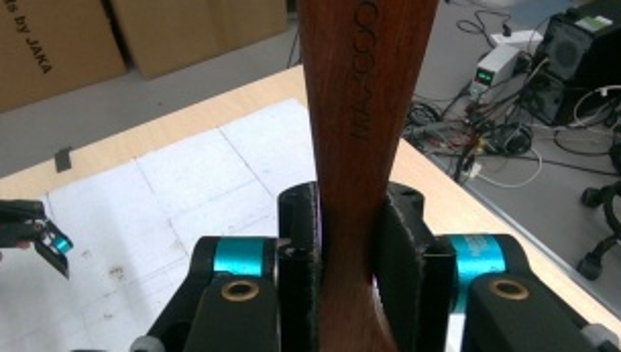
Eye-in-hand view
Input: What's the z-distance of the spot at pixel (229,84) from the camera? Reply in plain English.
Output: The spot at pixel (229,84) lies at roughly 189.2 cm from the camera.
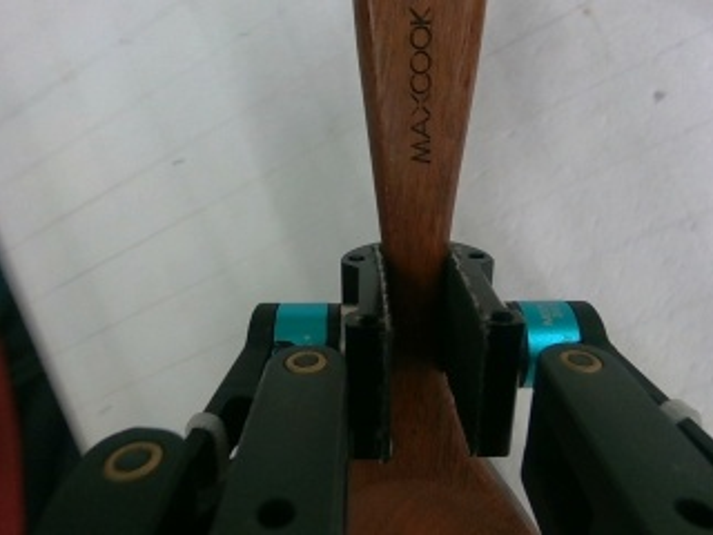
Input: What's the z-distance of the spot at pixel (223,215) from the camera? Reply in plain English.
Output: The spot at pixel (223,215) lies at roughly 14.1 cm from the camera.
